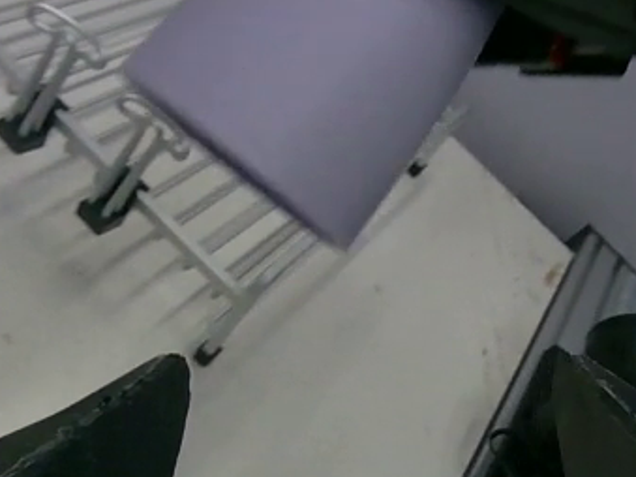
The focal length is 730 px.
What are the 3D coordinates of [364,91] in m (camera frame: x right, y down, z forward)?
(0.012, -0.036, 0.183)

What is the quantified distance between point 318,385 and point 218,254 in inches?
4.41

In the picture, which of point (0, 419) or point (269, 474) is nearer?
point (0, 419)

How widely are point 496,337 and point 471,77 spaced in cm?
28.7

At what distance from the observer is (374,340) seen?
1.752 ft

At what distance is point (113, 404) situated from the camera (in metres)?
0.117

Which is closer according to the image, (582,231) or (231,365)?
(231,365)

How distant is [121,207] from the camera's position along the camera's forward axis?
41.7 centimetres

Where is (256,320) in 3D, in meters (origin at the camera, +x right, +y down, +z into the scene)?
(-0.040, 0.055, 0.495)

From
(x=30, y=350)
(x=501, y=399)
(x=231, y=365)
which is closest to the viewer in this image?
(x=30, y=350)

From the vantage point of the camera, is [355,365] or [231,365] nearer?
[231,365]

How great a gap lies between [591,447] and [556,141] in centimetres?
66.3

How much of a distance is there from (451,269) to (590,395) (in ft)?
1.675

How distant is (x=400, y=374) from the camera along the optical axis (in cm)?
52.7

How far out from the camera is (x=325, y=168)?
18.3 centimetres

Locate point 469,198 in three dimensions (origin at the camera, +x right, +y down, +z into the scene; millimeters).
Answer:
(146, -38, 694)

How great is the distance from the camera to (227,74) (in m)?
0.175

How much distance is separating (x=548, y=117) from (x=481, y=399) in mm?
318

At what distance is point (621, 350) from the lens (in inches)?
17.90

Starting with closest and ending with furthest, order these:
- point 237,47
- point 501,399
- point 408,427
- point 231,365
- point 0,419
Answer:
point 237,47 → point 0,419 → point 231,365 → point 408,427 → point 501,399

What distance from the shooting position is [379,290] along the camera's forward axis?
56.6 cm

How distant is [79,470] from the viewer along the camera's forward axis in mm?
101
